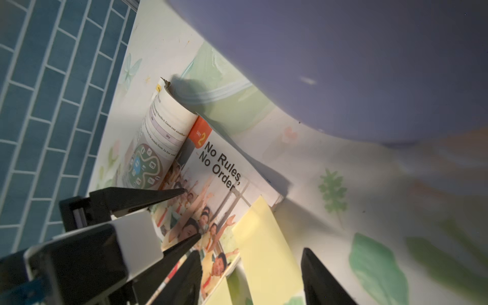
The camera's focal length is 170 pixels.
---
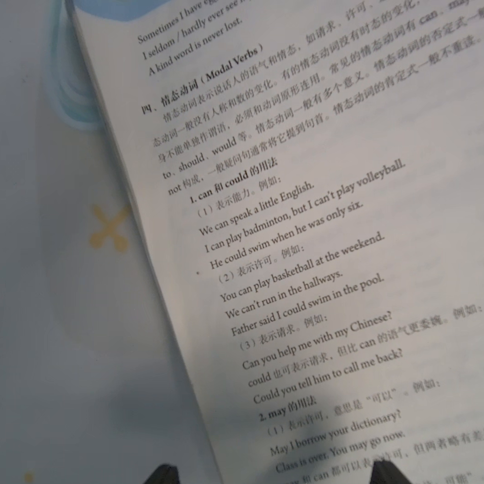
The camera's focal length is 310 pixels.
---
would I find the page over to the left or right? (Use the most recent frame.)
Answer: Right.
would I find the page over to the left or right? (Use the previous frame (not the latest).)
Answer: Left.
